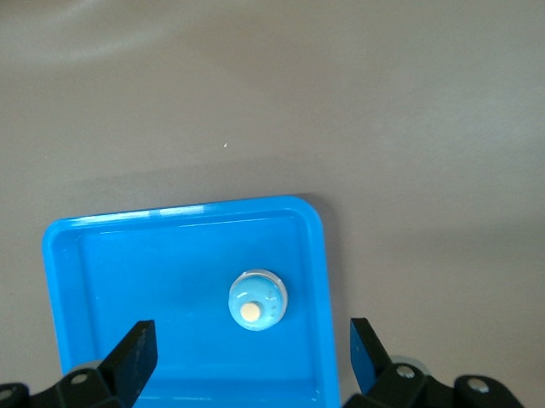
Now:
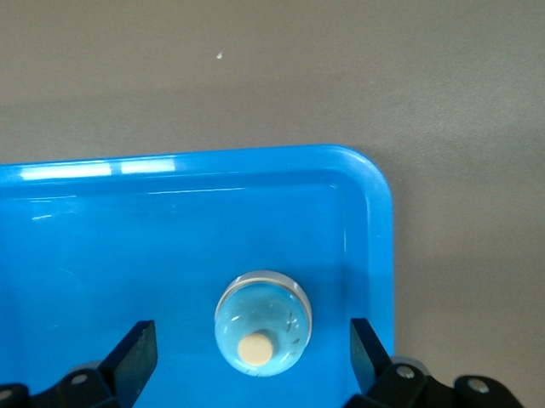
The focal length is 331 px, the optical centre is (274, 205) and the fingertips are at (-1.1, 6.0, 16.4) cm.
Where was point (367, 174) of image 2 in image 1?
[308, 212]
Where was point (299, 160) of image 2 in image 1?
[270, 205]
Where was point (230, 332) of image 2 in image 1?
[236, 303]
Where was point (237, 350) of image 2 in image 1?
[240, 313]
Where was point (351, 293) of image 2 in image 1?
[308, 280]
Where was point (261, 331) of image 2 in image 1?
[253, 302]
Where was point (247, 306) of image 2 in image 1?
[245, 288]
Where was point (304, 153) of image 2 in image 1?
[273, 202]
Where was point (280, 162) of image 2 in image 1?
[260, 207]
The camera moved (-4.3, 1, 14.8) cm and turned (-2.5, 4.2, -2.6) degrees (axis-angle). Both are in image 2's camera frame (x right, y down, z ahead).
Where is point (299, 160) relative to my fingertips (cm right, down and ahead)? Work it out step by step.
Match in image 1: (270, 205)
Lens distortion: small
Corrected for the turn = (270, 205) rotated by (2.5, -4.2, 2.6) degrees = (246, 190)
Disparity in x = 246 − 299 = -53 px
Pixels from centre = 246 − 274 = -28 px
Depth = (focal length × move right − pixels from centre × move ahead) ÷ disparity = (331 × (-4.3) − (-28) × 14.8) ÷ (-53) = (-1423.3 − (-414.4)) ÷ (-53) = -1008.9 ÷ (-53) = 19.0 cm
Right of the camera = (x − centre x) × depth ÷ focal length = (299 − 274) × 19.0 ÷ 331 = 1.4 cm
Down from the camera = (y − centre y) × depth ÷ focal length = (160 − 205) × 19.0 ÷ 331 = -2.6 cm
From the fingertips = (right, down, depth) − fingertips = (1.4, -2.6, 19.0) − (-1.1, 6.0, 16.4) = (2.5, -8.6, 2.6) cm
If I closed now, would that point be between the fingertips? no
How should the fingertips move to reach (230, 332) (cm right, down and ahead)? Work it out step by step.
Match in image 1: (236, 303)
Lens distortion: small
Corrected for the turn = (236, 303) rotated by (2.5, -4.2, 2.6) degrees = (208, 286)
Disparity in y = 286 − 332 = -46 px
Pixels from centre = 286 − 205 = 81 px
Depth = (focal length × move down − pixels from centre × move ahead) ÷ disparity = (331 × 1 − 81 × 14.8) ÷ (-46) = (331 − 1198.8) ÷ (-46) = -867.8 ÷ (-46) = 18.9 cm
Right of the camera = (x − centre x) × depth ÷ focal length = (230 − 274) × 18.9 ÷ 331 = -2.5 cm
Down from the camera = (y − centre y) × depth ÷ focal length = (332 − 205) × 18.9 ÷ 331 = 7.3 cm
From the fingertips = (right, down, depth) − fingertips = (-2.5, 7.3, 18.9) − (-1.1, 6.0, 16.4) = (-1.4, 1.3, 2.5) cm
If I closed now, would that point be between the fingertips? no
